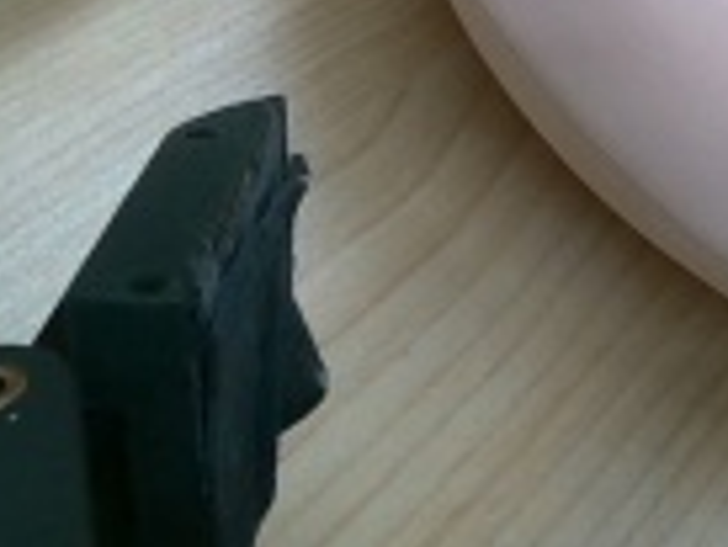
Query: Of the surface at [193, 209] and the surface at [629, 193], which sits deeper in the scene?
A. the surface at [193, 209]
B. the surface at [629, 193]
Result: B.
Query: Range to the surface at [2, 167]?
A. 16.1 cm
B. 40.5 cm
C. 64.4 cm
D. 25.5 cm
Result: A.
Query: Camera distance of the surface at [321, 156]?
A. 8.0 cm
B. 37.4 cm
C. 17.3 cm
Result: C.
